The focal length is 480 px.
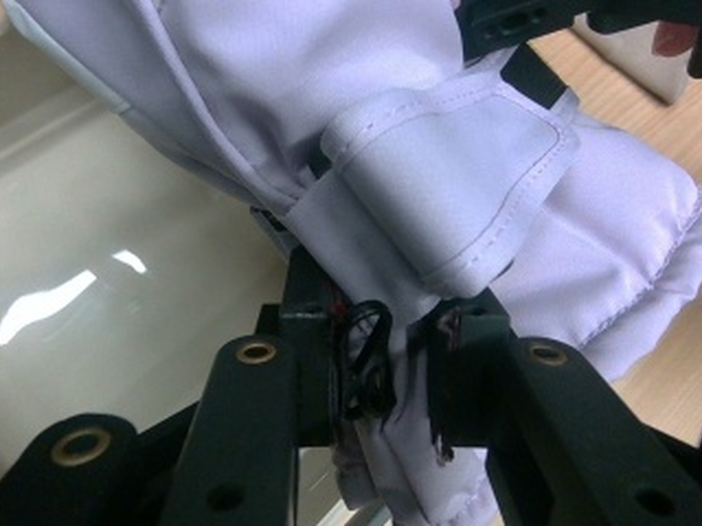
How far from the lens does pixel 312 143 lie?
0.280ft

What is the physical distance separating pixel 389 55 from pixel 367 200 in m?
0.028

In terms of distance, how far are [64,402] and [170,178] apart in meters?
0.126

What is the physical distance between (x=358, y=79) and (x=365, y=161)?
0.058 feet

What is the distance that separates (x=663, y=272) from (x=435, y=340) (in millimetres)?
81

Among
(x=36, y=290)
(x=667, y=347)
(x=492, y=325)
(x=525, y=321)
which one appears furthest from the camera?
(x=667, y=347)

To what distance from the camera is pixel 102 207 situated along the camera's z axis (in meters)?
0.247

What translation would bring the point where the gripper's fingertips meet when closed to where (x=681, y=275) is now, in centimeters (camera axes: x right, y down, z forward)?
(8.1, -0.4, 1.2)

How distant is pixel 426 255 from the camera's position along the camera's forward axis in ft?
0.259

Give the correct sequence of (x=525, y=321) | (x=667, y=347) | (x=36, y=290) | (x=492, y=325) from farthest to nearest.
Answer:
(x=667, y=347)
(x=36, y=290)
(x=525, y=321)
(x=492, y=325)

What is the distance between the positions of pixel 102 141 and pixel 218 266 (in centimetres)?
9.7

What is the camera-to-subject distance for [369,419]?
8.9 centimetres

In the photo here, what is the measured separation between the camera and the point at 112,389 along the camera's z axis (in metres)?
0.223

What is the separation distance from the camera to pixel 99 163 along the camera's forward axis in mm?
254

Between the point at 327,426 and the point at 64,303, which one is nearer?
the point at 327,426

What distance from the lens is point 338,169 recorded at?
0.266 ft

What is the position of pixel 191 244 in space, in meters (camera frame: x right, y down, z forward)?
(-0.086, -0.010, 0.252)

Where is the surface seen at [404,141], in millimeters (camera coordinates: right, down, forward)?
(9, -20, 78)

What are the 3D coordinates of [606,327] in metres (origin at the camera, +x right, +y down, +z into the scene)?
(0.061, 0.016, 0.117)

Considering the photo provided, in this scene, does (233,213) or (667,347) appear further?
(667,347)

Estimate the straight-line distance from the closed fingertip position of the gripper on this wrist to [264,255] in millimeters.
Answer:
156

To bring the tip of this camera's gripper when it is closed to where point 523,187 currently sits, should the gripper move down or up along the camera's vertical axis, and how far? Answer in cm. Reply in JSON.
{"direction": "up", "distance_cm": 2.1}

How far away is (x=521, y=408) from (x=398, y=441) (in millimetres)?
29

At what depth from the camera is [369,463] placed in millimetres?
92

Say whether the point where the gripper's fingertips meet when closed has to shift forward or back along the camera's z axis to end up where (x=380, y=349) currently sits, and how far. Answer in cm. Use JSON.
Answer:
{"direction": "back", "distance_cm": 2.7}

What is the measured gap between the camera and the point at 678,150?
35.3 cm

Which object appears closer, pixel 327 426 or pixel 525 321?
pixel 327 426
